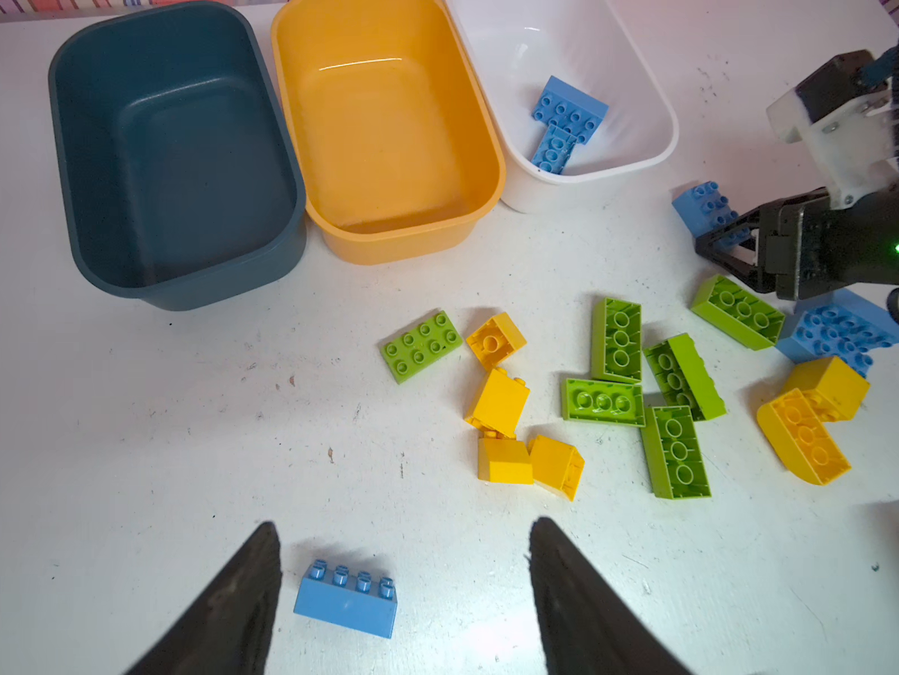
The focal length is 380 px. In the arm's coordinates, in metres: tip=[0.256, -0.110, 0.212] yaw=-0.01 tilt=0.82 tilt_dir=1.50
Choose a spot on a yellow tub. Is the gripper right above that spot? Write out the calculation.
Yellow tub: pixel (391, 132)
Going straight down, the gripper lands at: (376, 503)
Gap right in the picture ≈ 0.010 m
Gap up in the picture ≈ 0.322 m
Picture right, in the arm's axes = (cos(yaw), sin(yaw)) = (cos(-0.01), sin(-0.01)) = (1.000, -0.010)
Picture up, in the arm's axes = (-sin(yaw), cos(yaw)) = (0.010, 1.000)
Move = gap right × picture right + gap up × picture up = 0.010 × (1.000, -0.010) + 0.322 × (0.010, 1.000) = (0.013, 0.322) m
Target = tip + move = (0.256, -0.110) + (0.013, 0.322) = (0.269, 0.212) m
Length of the move = √(0.013² + 0.322²) = 0.322 m
Lined up (within 0.02 m)? 0.322 ≥ 0.02, so no
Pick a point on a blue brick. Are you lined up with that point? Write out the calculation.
Blue brick: pixel (354, 603)
Going straight down, the gripper lands at: (376, 503)
Gap right in the picture ≈ -0.013 m
Gap up in the picture ≈ -0.053 m
Picture right, in the arm's axes = (cos(yaw), sin(yaw)) = (cos(-0.01), sin(-0.01)) = (1.000, -0.010)
Picture up, in the arm's axes = (-sin(yaw), cos(yaw)) = (0.010, 1.000)
Move = gap right × picture right + gap up × picture up = -0.013 × (1.000, -0.010) + (-0.053) × (0.010, 1.000) = (-0.014, -0.053) m
Target = tip + move = (0.256, -0.110) + (-0.014, -0.053) = (0.242, -0.163) m
Length of the move = √((-0.014)² + (-0.053)²) = 0.055 m
Lined up (within 0.02 m)? 0.055 ≥ 0.02, so no
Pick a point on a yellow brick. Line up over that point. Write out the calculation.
Yellow brick: pixel (504, 395)
Going straight down, the gripper lands at: (376, 503)
Gap right in the picture ≈ 0.094 m
Gap up in the picture ≈ 0.071 m
Picture right, in the arm's axes = (cos(yaw), sin(yaw)) = (cos(-0.01), sin(-0.01)) = (1.000, -0.010)
Picture up, in the arm's axes = (-sin(yaw), cos(yaw)) = (0.010, 1.000)
Move = gap right × picture right + gap up × picture up = 0.094 × (1.000, -0.010) + 0.071 × (0.010, 1.000) = (0.095, 0.070) m
Target = tip + move = (0.256, -0.110) + (0.095, 0.070) = (0.351, -0.040) m
Length of the move = √(0.095² + 0.070²) = 0.118 m
Lined up to begin with (within 0.02 m)? 0.118 ≥ 0.02, so no
